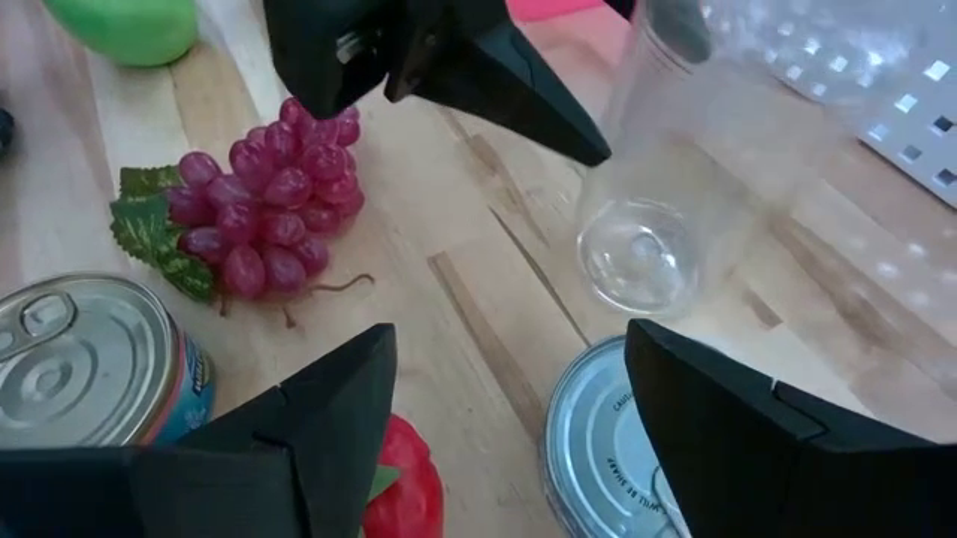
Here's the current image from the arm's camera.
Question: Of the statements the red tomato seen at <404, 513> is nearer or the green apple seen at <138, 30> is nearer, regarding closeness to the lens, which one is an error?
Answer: the green apple is nearer

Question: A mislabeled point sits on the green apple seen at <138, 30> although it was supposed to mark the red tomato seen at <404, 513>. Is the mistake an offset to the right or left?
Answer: left

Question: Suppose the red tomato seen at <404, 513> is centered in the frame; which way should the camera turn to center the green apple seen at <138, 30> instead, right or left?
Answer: left

